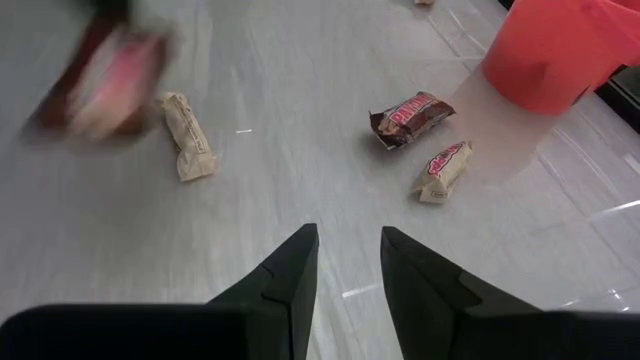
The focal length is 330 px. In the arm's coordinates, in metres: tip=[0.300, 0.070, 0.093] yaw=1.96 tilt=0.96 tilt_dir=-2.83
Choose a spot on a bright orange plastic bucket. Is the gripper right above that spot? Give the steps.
Bright orange plastic bucket: at (560, 50)
Going straight down, the gripper lands at: (317, 309)
Offset right in the picture ~ 0.212 m
Offset up in the picture ~ 0.218 m
Picture right, in the arm's axes = (cos(yaw), sin(yaw)) = (cos(1.96), sin(1.96)) = (-0.379, 0.925)
Picture up, in the arm's axes = (-sin(yaw), cos(yaw)) = (-0.925, -0.379)
Move = offset right * picture right + offset up * picture up = 0.212 * (-0.379, 0.925) + 0.218 * (-0.925, -0.379) = (-0.282, 0.113) m
Target = tip + move = (0.300, 0.070) + (-0.282, 0.113) = (0.018, 0.183) m
Distance to move = sqrt((-0.282)**2 + 0.113**2) = 0.304 m
Lined up (within 0.02 m)? 0.304 >= 0.02, so no
